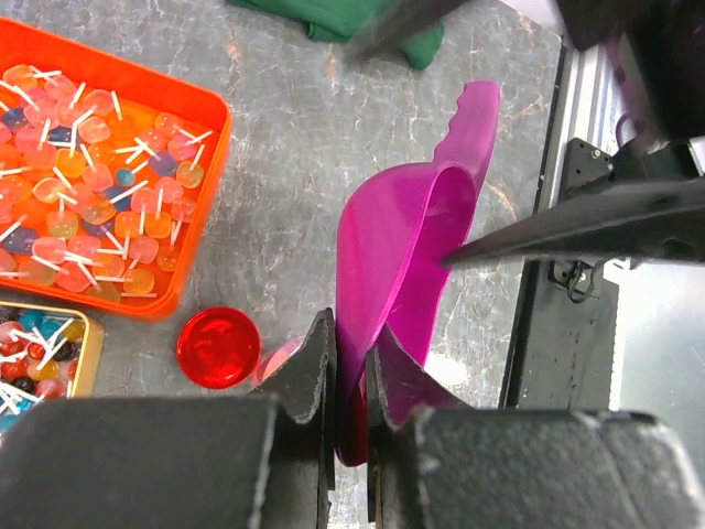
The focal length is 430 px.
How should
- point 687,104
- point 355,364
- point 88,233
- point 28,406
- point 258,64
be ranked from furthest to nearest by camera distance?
1. point 258,64
2. point 88,233
3. point 28,406
4. point 687,104
5. point 355,364

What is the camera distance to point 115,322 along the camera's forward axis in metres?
0.335

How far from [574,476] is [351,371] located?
6.5cm

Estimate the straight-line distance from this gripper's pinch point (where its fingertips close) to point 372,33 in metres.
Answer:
0.103

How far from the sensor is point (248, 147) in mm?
407

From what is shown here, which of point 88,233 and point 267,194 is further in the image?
point 267,194

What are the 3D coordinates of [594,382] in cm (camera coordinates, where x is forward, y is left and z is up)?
(46.6, -25.6, -12.7)

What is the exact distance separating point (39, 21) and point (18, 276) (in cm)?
23.0

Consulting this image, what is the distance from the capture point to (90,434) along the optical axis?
0.105ft

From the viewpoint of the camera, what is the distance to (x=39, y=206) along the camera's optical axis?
0.329m

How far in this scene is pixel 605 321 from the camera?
491mm

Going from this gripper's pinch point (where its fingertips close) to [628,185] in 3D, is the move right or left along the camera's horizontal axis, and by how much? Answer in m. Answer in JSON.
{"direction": "right", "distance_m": 0.098}

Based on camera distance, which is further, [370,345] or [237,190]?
[237,190]

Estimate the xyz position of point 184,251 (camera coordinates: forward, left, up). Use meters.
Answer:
(0.311, 0.126, 0.010)

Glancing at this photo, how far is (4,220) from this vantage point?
31.9cm

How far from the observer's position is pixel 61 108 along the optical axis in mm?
350

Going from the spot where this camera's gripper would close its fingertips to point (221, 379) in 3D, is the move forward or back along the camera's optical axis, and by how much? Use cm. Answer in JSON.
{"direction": "forward", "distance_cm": 19.4}

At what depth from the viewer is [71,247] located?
328mm

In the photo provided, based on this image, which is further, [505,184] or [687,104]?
[505,184]

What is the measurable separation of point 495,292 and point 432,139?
0.595ft

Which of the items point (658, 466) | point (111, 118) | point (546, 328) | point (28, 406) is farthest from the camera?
point (546, 328)

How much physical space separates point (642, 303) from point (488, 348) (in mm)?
233

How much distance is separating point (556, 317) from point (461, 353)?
0.419 ft

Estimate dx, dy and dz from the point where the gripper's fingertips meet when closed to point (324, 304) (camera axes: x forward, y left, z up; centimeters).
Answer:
(24.4, 3.0, -1.6)

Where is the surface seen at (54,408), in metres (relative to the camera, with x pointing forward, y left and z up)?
(0.034, 0.024, -0.011)

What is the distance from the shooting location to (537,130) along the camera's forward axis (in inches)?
21.14

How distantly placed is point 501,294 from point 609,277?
157mm
